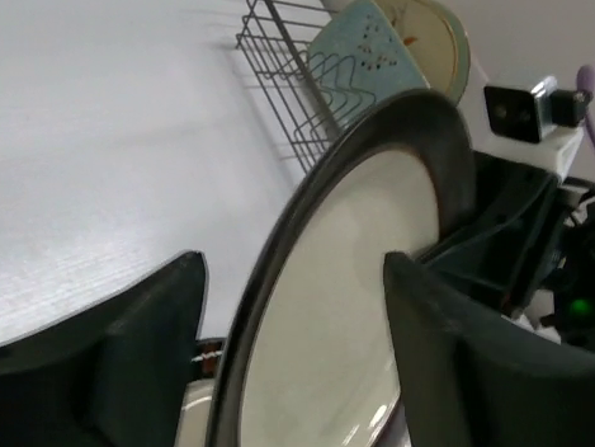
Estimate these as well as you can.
the point at (470, 353) or the point at (282, 140) nearer camera = the point at (470, 353)
closer: the point at (85, 201) or the point at (36, 363) = the point at (36, 363)
depth reading for the point at (283, 179) = 0.603 metres
the point at (93, 274) camera range = 0.416 metres
measured depth of the point at (268, 182) = 0.586 metres
3D dist the point at (470, 353) to the point at (282, 140) = 0.579 metres
measured distance the point at (93, 274) to the point at (85, 201) = 0.069 metres
